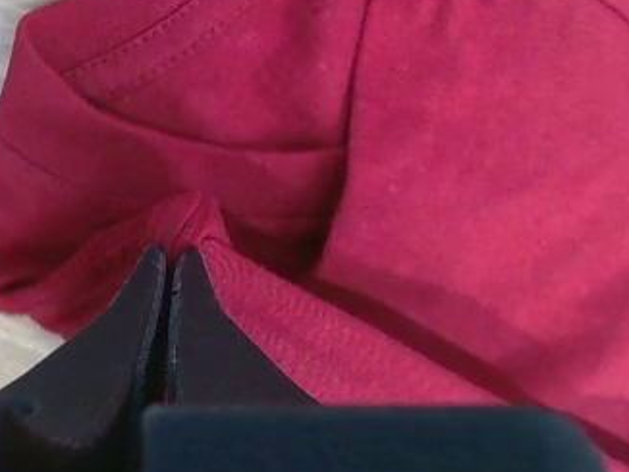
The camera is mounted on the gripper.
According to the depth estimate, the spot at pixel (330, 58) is 0.179 meters from the camera.
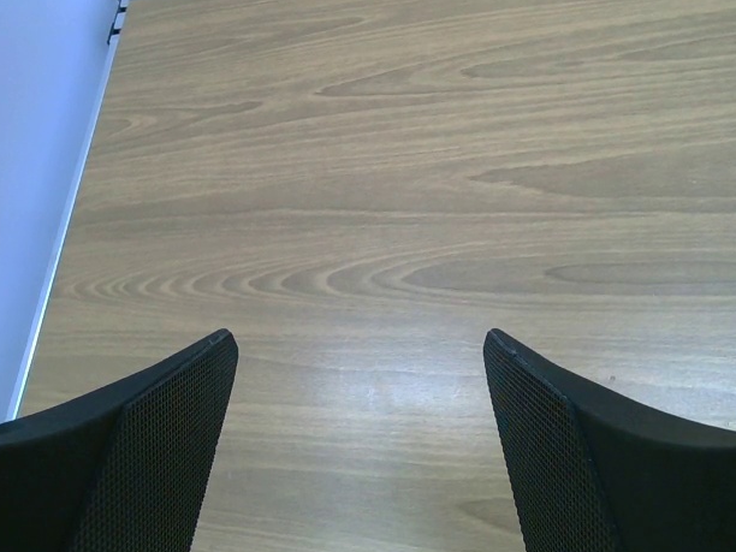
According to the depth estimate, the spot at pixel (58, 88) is 0.482 meters from the camera.
